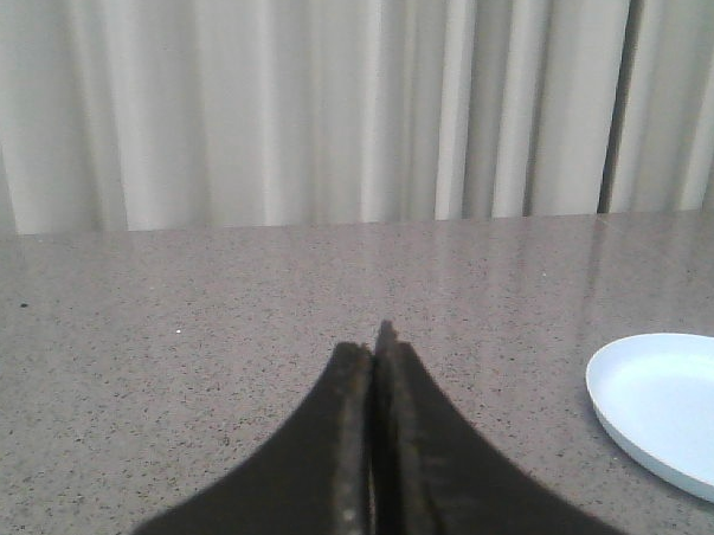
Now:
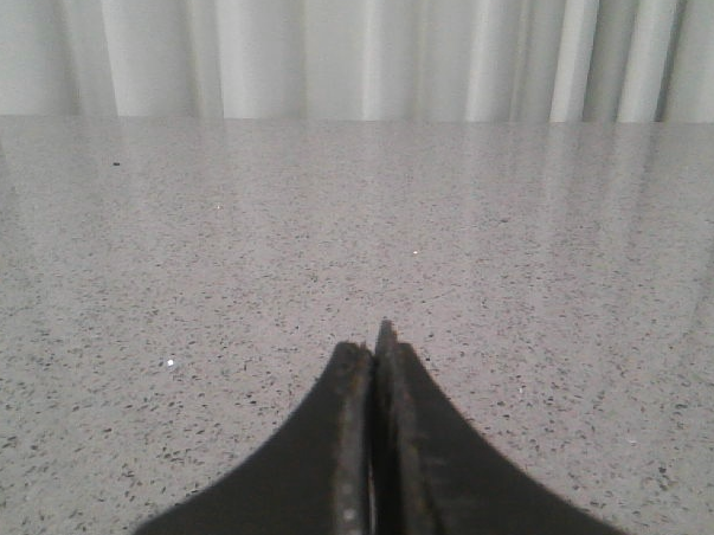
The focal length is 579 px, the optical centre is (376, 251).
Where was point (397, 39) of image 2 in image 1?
[294, 155]
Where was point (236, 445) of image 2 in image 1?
out of view
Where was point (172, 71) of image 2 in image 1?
[74, 189]
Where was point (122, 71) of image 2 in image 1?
[22, 193]
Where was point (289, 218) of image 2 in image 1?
[200, 365]
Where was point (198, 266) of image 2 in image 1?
[117, 438]
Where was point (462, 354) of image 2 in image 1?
hidden
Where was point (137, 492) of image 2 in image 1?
out of view
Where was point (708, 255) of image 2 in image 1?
[554, 380]
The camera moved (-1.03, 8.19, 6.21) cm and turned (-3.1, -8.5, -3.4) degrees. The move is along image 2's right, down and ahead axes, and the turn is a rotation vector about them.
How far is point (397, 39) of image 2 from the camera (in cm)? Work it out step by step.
In image 1: (294, 155)
Lens distortion: small
Without the rotation = (294, 155) rotated by (3.1, 8.5, 3.4) degrees = (387, 121)
Parallax in y = 121 - 39 = 82 px
Pixels from centre = 121 - 251 = -130 px
Depth = (focal length * move down - pixels from centre * move ahead) / parallax = (579 * 8.19 - (-130) * 6.21) / 82 = (4742.01 - (-807.3)) / 82 = 5549.31 / 82 = 67.7 cm
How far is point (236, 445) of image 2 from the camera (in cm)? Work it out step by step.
In image 1: out of view, so can't triangulate
Estimated depth: about 21.1 cm
